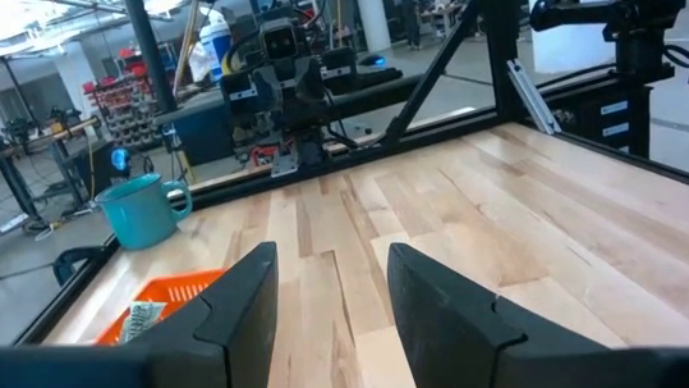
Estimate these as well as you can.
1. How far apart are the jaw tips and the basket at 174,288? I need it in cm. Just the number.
29.7
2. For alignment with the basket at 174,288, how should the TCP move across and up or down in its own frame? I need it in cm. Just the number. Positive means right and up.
-12.1, -15.6
